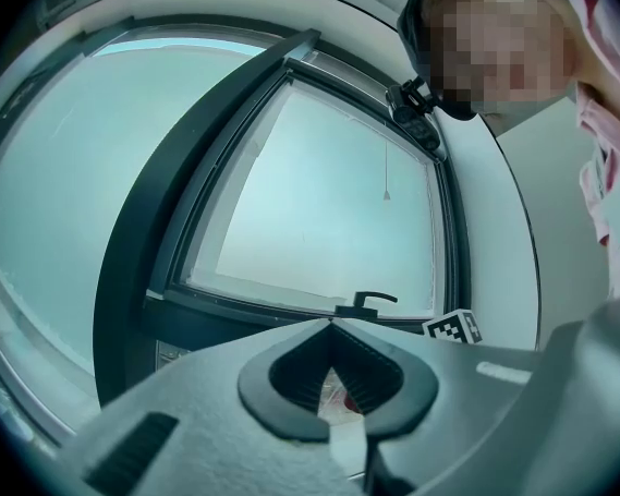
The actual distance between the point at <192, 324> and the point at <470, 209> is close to 96.4 cm.
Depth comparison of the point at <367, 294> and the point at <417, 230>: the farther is the point at <417, 230>.
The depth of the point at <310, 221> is 42.4 cm.
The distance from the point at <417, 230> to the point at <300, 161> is 49.8 cm.
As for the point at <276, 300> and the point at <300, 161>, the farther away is the point at <300, 161>.
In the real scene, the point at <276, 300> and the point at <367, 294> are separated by 22.7 cm, point to point.
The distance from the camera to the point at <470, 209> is 50.5 cm.
